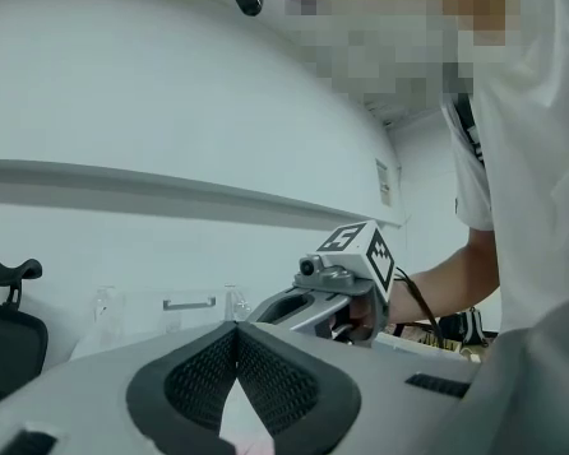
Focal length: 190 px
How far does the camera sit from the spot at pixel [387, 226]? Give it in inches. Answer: 89in
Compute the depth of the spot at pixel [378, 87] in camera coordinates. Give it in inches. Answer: 77in
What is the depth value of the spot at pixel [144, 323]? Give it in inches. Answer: 18in
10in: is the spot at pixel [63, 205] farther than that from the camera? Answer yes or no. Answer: Yes
